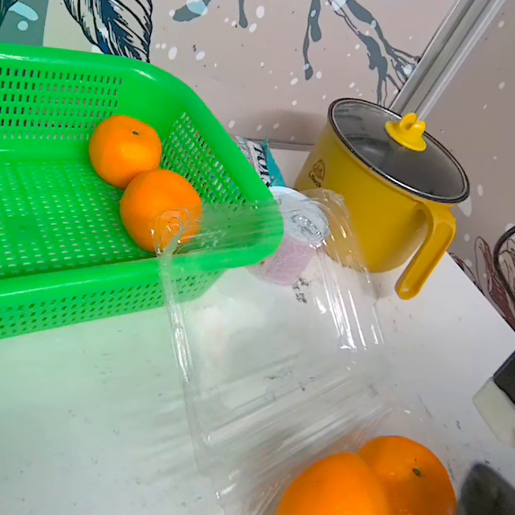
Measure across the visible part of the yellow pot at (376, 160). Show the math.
Physical size ≈ 17.3 cm
Edge pixels: (327, 120), (446, 252)
Apparent size = √((446 − 327)² + (252 − 120)²) = 178 px
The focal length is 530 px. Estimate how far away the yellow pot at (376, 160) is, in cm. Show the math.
Depth = focal length × physical size ÷ apparent size = 530 × 17.3 ÷ 178 = 51.5 cm
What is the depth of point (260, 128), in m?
0.787
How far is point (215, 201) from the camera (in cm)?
51.2
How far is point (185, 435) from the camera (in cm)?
38.7
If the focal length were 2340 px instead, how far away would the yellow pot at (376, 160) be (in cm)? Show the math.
Depth = focal length × physical size ÷ apparent size = 2340 × 17.3 ÷ 178 = 227.4 cm
